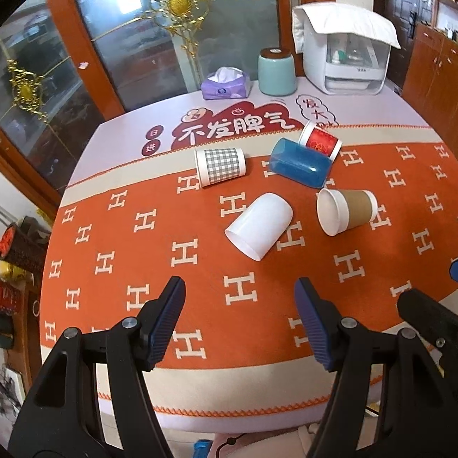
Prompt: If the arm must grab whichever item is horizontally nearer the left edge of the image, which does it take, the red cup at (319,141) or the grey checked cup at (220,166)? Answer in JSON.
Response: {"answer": "the grey checked cup"}

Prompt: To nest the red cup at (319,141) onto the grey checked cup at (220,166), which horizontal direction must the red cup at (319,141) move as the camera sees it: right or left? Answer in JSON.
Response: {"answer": "left"}

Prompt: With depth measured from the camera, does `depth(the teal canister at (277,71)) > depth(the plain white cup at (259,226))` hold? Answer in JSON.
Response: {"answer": "yes"}

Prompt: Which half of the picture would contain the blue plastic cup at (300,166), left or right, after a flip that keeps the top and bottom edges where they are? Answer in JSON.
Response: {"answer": "left"}

